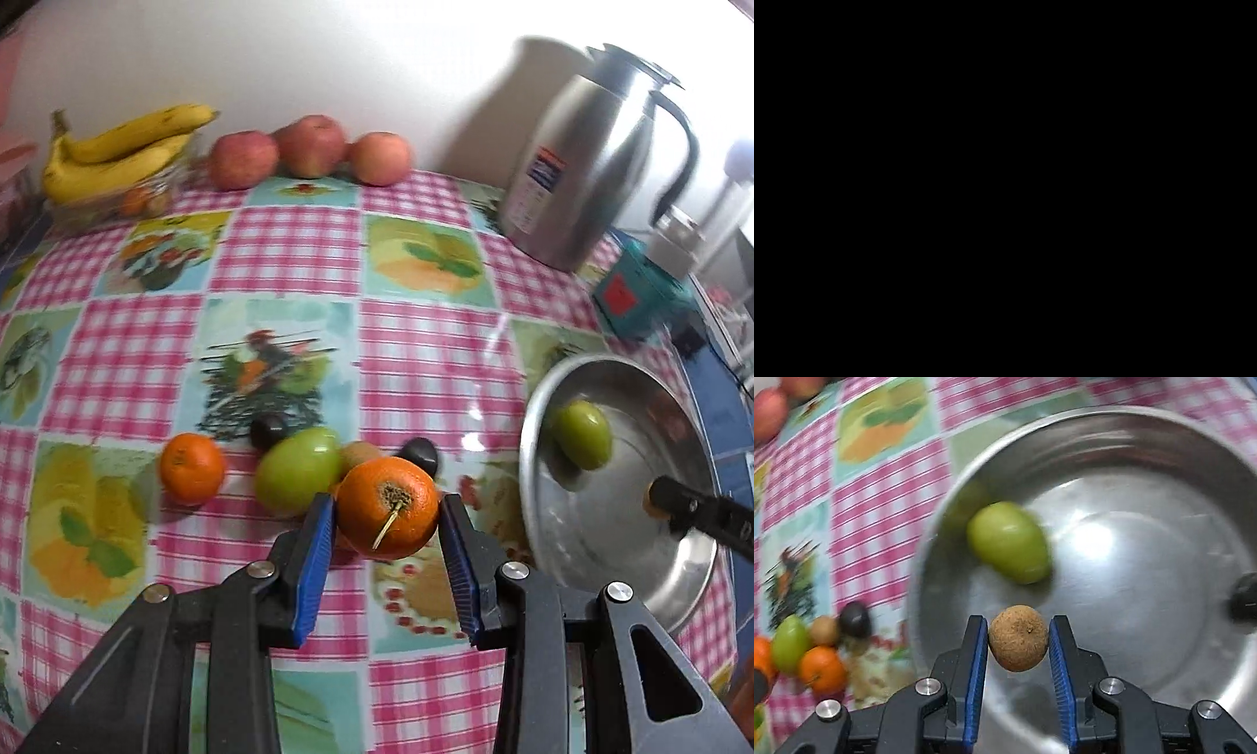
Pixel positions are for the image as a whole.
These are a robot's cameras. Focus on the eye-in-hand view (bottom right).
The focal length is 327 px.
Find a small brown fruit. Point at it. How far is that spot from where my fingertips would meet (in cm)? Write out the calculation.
Where the fingertips would meet: pixel (1017, 632), depth ≈ 12.9 cm
Small brown fruit: pixel (1019, 646), depth ≈ 12.2 cm
Ahead = object depth − fingertip depth = 12.2 − 12.9 = -0.7 cm
Right of the fingertips ≈ 0.1 cm
Down from the fingertips ≈ 0.4 cm
Total distance = √(ahead² + right² + down²) = √((-0.7)² + 0.1² + 0.4²) = 0.8 cm
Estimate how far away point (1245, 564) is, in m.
0.164
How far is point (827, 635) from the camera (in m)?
0.207
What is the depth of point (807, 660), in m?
0.190
